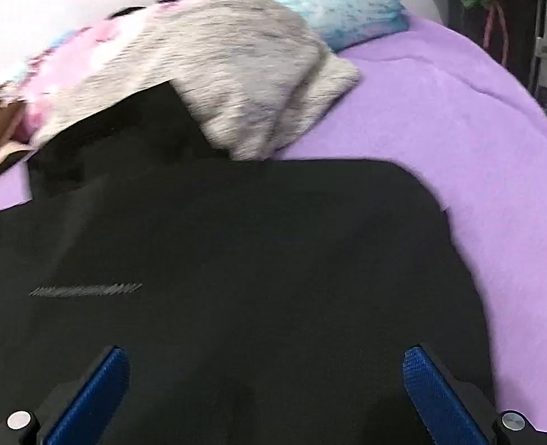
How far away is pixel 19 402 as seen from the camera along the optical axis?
0.195 meters

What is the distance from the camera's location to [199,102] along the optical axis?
0.337 m

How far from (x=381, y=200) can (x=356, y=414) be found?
0.532ft

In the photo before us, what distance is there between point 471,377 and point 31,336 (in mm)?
330

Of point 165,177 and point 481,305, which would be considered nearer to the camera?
point 481,305

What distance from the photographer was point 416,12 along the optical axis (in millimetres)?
845

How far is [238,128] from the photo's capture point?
0.337 metres

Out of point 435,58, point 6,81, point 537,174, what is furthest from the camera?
point 6,81

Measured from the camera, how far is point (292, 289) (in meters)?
0.229

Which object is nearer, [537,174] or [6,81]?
[537,174]

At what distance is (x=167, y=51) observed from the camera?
37.0cm

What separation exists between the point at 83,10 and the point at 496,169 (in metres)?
1.217

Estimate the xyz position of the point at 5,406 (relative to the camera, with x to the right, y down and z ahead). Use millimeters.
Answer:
(-218, 142, 189)

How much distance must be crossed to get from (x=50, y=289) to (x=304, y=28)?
19.42 inches

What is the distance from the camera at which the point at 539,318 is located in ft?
0.553

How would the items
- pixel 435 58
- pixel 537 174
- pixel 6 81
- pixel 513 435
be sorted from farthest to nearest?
1. pixel 6 81
2. pixel 435 58
3. pixel 537 174
4. pixel 513 435

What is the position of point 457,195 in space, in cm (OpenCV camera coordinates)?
(15.7, -2.6, 26.8)

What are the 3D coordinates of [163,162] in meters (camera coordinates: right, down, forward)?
(-0.091, -0.051, 0.280)

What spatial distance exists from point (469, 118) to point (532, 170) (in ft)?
0.363

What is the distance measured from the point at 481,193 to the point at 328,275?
159mm

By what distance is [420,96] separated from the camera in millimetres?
404

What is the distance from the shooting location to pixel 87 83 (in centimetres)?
53.5
